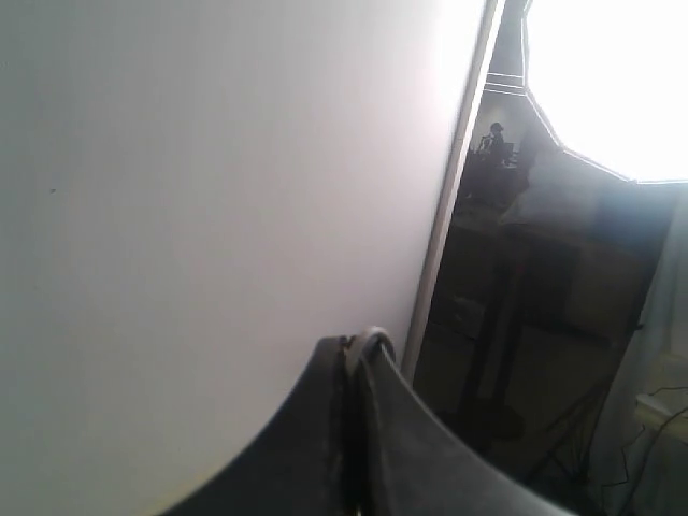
Q: Is the distance from the camera to point 682,311 greater than the distance to point 603,195?
A) Yes
B) No
A: B
Q: Estimate the distance between the camera and point 675,199.
A) 4.5 feet
B) 6.9 feet
A: B
Q: What's the depth of point 569,216 in this frame?
A) 9.0 feet
B) 16.7 feet
C) 4.9 feet
A: A
Q: Report the depth value at point 172,403.
A) 2.8 feet
B) 0.7 feet
C) 0.4 feet
D) 1.4 feet
A: A
